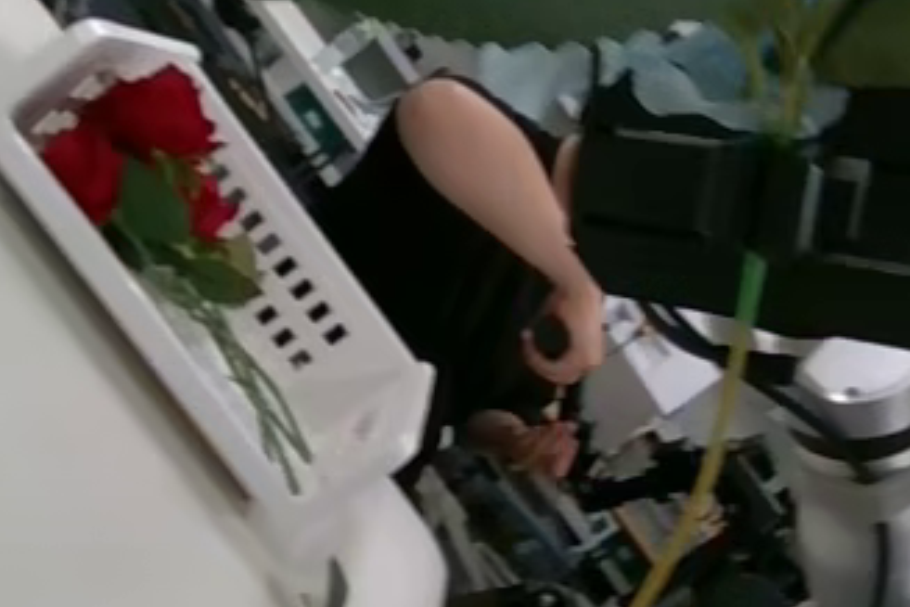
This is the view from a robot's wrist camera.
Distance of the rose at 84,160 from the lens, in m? 0.736 m
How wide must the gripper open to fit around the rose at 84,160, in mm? 41 mm
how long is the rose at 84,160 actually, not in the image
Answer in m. 0.058 m
